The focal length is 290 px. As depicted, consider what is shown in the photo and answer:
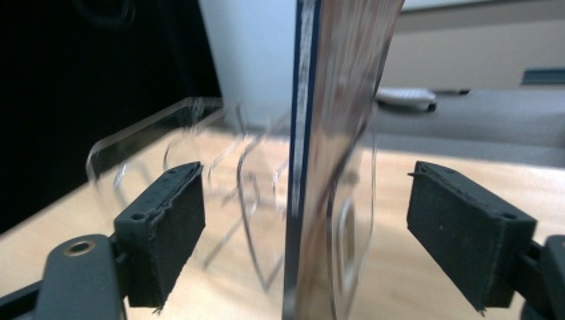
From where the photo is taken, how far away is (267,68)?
1.76 meters

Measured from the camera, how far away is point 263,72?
5.870 ft

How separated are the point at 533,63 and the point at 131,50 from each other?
6.005 ft

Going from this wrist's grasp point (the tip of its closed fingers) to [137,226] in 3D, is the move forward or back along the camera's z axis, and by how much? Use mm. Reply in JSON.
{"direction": "back", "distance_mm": 47}

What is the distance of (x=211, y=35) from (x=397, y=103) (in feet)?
4.31

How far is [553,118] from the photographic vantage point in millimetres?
1623

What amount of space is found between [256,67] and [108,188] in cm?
160.4

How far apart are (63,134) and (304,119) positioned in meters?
1.47

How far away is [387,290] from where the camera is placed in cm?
26.0

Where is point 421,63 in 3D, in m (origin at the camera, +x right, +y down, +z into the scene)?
(0.661, -0.456, 1.363)

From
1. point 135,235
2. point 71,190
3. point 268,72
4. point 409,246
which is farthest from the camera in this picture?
point 268,72

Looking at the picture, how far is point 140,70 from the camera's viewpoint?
1498 mm

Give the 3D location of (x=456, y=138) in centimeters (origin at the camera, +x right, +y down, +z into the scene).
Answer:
(98.1, -12.2, 162.0)

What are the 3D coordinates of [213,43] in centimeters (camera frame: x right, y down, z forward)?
(-42.3, -72.3, 179.6)

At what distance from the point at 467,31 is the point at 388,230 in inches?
50.60

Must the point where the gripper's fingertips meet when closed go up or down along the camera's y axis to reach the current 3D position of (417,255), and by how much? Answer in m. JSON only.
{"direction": "down", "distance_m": 0.088}

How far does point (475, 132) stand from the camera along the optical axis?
163.2 cm

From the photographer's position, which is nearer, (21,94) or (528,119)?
(21,94)

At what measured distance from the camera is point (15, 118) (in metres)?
1.07

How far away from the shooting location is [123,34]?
141.0 cm

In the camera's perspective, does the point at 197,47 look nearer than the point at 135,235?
No

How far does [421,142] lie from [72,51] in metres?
1.77

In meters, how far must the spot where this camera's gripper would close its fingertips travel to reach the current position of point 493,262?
0.06

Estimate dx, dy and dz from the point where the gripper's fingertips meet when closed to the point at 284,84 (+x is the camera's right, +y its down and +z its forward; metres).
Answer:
(0.007, -0.468, 1.670)

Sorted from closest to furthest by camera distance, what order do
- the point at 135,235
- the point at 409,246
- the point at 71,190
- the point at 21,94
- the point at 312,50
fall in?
the point at 135,235
the point at 312,50
the point at 409,246
the point at 21,94
the point at 71,190

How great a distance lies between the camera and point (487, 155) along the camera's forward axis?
1451 millimetres

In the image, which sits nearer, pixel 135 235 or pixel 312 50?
pixel 135 235
